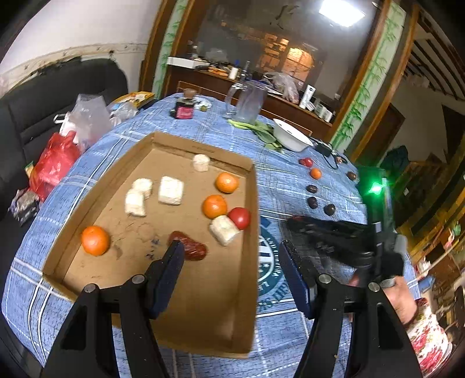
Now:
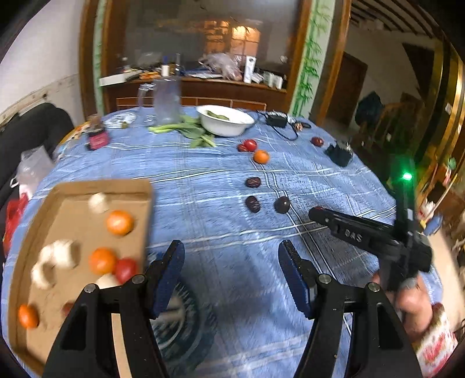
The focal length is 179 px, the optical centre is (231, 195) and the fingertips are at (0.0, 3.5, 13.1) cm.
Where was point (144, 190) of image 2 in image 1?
[245, 167]
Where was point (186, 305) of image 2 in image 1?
[275, 253]
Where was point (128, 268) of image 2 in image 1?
[245, 215]
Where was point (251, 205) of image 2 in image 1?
[312, 203]
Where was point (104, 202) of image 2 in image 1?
[207, 164]
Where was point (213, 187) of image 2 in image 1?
[287, 183]
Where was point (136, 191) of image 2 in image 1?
[238, 165]
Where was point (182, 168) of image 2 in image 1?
[262, 162]
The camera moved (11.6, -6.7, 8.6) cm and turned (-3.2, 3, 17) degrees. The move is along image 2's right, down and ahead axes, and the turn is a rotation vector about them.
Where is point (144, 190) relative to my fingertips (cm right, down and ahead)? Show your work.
Same point in image 1: (245, 167)
Lens distortion: too large to triangulate
Depth by eye ≈ 23.9 cm
Right of the camera ≈ -12.8 cm
Down from the camera ≈ -0.8 cm
Offset = (right, down, depth) - fingertips = (-12.8, -0.8, 23.9) - (0.0, 3.5, 13.1) = (-12.8, -4.3, 10.8) cm
Between the fingers? no
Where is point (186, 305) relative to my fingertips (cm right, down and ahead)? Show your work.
Same point in image 1: (275, 253)
Lens distortion: too large to triangulate
Depth by eye ≈ 15.8 cm
Right of the camera ≈ -4.8 cm
Down from the camera ≈ 11.5 cm
Offset = (right, down, depth) - fingertips = (-4.8, 11.5, 15.8) - (0.0, 3.5, 13.1) = (-4.8, 8.0, 2.7) cm
Between the fingers? no
